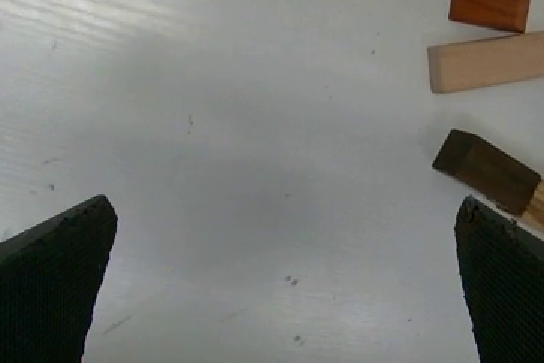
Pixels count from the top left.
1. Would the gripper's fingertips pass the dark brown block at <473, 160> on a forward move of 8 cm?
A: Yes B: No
B: No
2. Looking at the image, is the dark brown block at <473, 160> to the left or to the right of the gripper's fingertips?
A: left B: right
B: right
